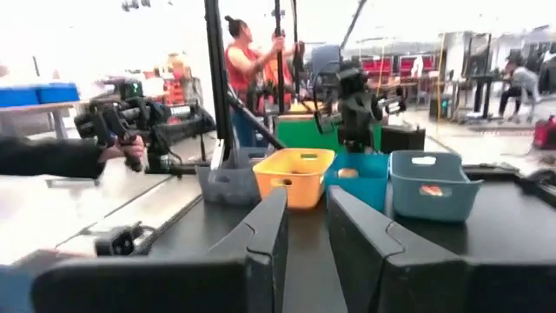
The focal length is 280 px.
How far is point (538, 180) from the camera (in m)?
0.602
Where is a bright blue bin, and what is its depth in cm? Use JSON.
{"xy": [366, 186], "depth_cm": 54.2}
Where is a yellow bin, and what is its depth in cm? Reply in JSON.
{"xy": [298, 159], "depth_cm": 76.8}
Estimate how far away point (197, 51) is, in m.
4.261
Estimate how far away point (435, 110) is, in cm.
452.9
